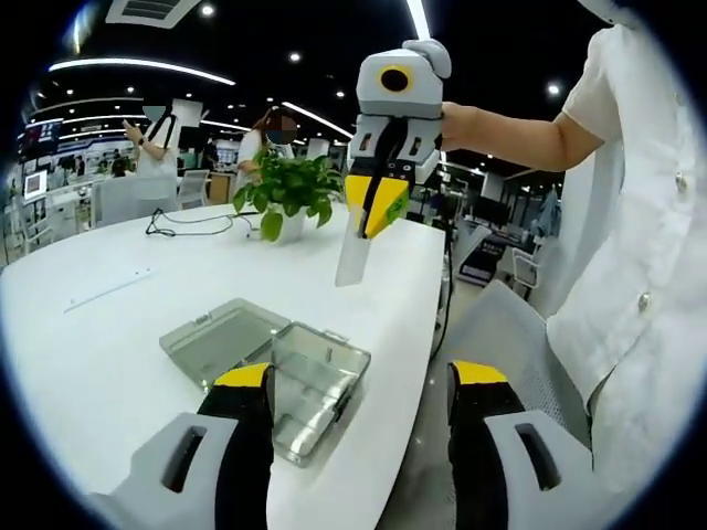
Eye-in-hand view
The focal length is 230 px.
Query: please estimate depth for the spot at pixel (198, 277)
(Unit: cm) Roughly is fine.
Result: The camera is 42 cm from the spot at pixel (198, 277).
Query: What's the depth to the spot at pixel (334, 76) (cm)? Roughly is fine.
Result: 316 cm or so.
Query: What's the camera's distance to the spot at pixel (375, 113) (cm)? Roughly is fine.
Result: The depth is 19 cm.
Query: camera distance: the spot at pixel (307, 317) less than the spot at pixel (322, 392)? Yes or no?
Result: No.
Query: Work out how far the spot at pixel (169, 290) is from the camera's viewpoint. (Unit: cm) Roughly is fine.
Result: It's 34 cm away.
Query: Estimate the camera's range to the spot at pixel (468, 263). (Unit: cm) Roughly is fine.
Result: It's about 277 cm away.
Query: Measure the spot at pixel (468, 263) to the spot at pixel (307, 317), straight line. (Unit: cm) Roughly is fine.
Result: 282 cm
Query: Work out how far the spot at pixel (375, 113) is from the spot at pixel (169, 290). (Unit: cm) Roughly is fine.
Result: Straight line: 46 cm.
